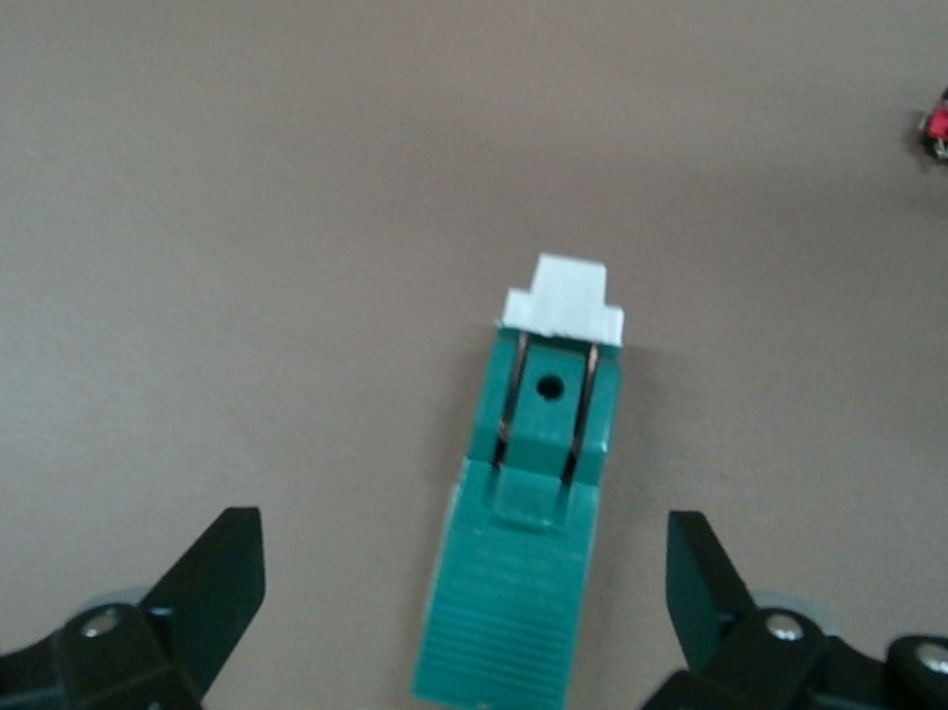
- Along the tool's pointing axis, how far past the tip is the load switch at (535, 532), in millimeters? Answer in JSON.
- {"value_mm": 40}
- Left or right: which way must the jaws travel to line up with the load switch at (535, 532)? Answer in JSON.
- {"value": "right"}
